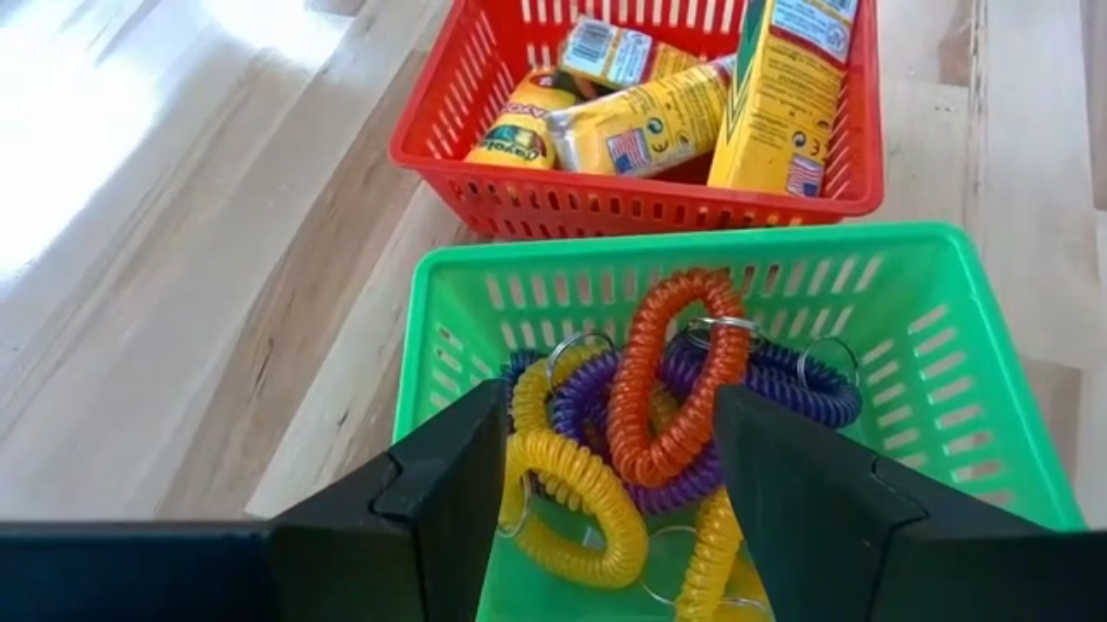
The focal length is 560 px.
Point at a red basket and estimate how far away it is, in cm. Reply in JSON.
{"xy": [502, 35], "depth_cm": 24.2}
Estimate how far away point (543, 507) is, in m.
0.18
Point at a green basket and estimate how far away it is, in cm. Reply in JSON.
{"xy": [874, 284], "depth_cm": 16.7}
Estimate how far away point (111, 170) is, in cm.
27.6
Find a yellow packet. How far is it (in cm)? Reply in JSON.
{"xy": [635, 132], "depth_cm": 18.9}
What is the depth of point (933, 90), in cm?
24.5
